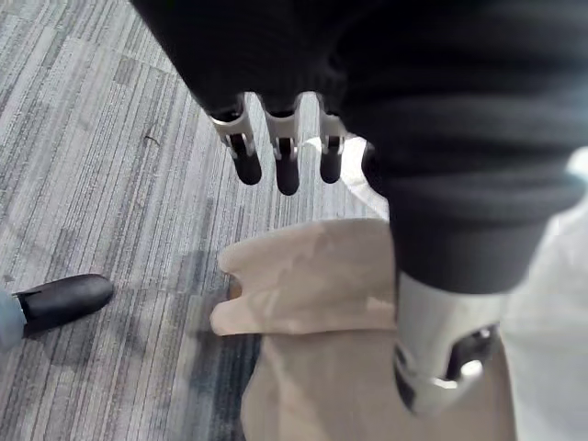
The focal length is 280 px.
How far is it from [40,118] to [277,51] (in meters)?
0.669

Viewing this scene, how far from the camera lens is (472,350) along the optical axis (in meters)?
0.062

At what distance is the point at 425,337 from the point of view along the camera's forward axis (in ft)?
0.208

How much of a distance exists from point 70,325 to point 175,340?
0.165 meters

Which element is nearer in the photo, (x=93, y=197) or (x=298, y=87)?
(x=298, y=87)

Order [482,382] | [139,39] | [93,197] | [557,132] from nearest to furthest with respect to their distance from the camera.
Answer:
[557,132], [482,382], [93,197], [139,39]

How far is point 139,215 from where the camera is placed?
1.760ft

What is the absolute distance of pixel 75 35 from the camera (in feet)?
1.864

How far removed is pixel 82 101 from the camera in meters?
0.542

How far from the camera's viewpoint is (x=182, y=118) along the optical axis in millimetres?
631

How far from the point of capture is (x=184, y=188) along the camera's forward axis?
23.31 inches

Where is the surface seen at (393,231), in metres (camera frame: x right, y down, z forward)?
(0.020, 0.001, 0.061)

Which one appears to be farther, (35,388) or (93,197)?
(93,197)

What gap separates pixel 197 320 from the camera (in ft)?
1.762

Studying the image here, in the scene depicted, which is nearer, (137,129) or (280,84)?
(280,84)

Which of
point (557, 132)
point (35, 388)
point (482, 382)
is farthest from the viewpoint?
point (35, 388)

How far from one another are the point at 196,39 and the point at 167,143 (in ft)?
2.031

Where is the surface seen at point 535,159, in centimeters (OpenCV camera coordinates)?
(3.8, -1.1, 4.7)

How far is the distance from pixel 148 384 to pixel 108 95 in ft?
1.856

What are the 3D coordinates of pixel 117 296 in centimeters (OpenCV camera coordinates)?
(-33.0, 12.2, 48.7)

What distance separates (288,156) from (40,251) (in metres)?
0.524

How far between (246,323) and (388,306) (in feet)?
0.709

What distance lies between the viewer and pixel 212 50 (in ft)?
0.212
